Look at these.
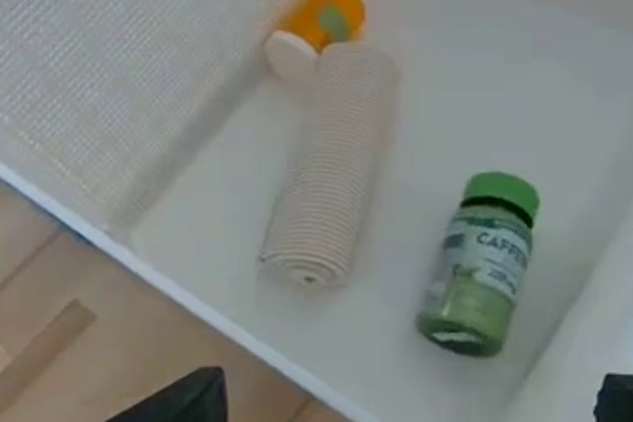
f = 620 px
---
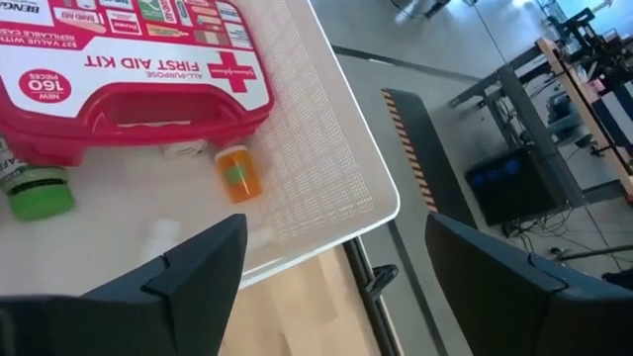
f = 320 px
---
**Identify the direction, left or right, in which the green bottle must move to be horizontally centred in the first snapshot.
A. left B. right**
A

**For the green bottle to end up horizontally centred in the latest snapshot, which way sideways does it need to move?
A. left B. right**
B

